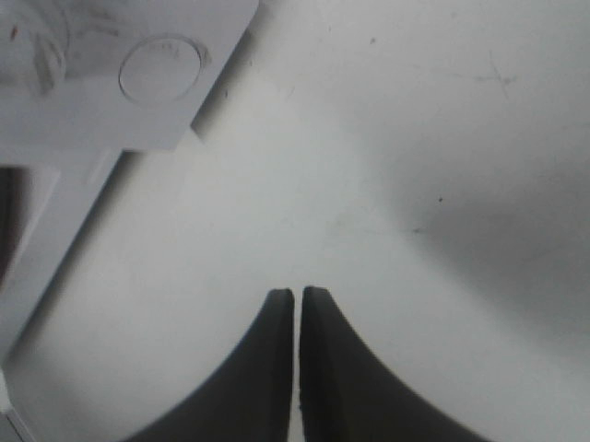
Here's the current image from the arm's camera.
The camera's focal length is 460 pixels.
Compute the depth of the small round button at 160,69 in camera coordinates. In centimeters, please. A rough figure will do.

Its depth is about 19 cm.

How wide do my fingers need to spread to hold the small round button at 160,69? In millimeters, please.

Close to 34 mm.

